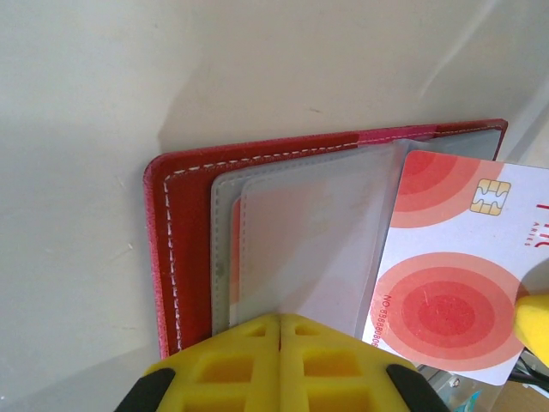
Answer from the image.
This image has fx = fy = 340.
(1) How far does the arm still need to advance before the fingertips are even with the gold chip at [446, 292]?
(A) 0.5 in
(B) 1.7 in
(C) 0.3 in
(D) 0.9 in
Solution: (D)
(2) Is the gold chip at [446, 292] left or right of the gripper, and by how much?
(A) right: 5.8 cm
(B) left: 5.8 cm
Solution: (A)
